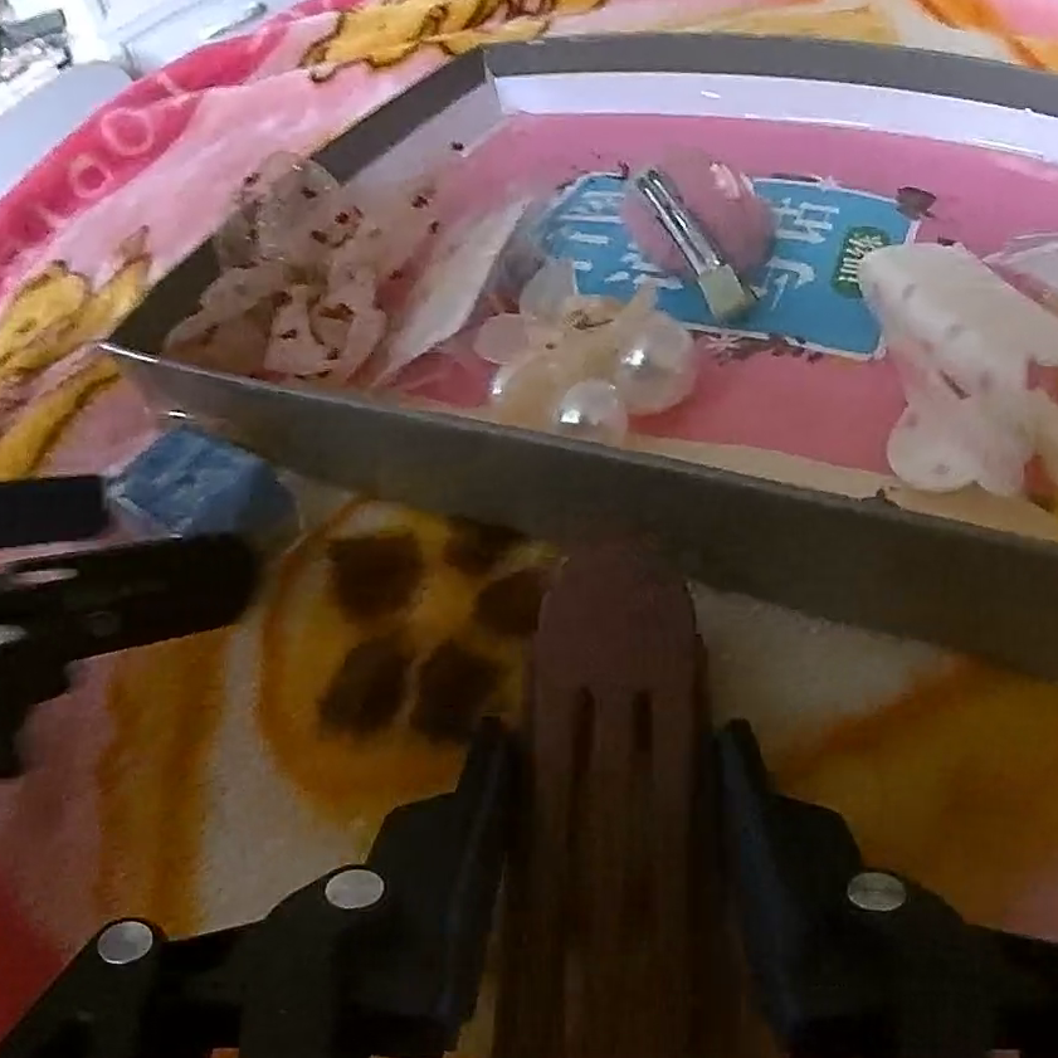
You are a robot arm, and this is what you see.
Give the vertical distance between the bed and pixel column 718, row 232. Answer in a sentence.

Its height is 2.0 centimetres.

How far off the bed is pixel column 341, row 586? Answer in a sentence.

Its height is 0.0 centimetres.

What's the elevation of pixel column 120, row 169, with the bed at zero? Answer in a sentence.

It's 1.7 centimetres up.

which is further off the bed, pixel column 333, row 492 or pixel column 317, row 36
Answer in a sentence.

It's pixel column 317, row 36.

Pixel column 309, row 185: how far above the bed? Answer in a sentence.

Its height is 3.7 centimetres.

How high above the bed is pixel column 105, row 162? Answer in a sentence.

Its height is 2.7 centimetres.

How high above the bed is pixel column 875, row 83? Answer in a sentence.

It's 2.1 centimetres up.

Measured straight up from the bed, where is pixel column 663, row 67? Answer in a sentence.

Its height is 2.2 centimetres.

